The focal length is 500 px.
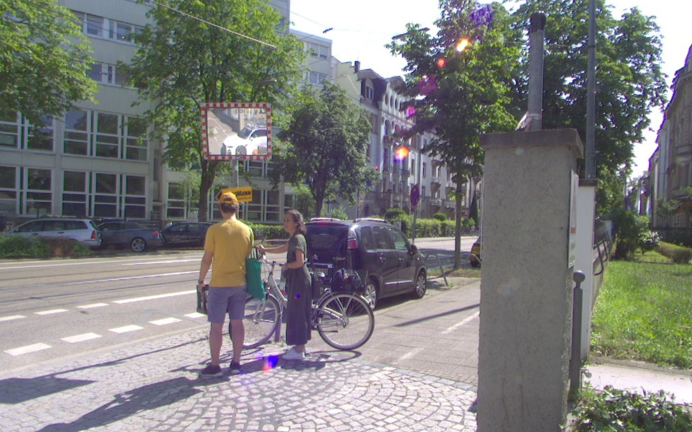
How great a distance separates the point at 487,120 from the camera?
1544cm

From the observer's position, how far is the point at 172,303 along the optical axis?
919cm

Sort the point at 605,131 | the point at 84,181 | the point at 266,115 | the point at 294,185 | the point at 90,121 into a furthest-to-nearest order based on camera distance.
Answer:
the point at 294,185, the point at 84,181, the point at 90,121, the point at 605,131, the point at 266,115

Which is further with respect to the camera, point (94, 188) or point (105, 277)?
point (94, 188)

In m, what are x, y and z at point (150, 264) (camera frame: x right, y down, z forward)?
(-6.51, 1.54, 16.32)

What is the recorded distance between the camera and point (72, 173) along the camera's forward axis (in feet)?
113

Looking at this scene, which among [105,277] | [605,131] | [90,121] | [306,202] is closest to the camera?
[105,277]

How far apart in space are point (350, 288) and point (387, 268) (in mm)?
3688

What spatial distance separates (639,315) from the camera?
755cm

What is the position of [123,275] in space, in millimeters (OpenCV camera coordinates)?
(-5962, 1524, 13107)

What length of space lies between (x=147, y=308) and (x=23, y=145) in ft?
86.2

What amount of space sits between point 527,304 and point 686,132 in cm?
4949

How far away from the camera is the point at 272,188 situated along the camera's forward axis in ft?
146

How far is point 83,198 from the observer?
3083cm

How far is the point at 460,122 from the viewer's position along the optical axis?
1535 centimetres

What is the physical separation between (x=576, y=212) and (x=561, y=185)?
0.16m

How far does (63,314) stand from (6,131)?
3119 centimetres

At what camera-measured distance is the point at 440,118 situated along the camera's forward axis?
15.0 meters

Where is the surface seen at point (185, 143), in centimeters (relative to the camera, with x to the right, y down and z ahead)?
(-955, -410, 2928)

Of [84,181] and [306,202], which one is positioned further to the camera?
[306,202]

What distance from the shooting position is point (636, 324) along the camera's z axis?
6657mm

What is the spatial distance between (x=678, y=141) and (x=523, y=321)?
60480 millimetres

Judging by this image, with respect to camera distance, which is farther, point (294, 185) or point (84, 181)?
point (294, 185)
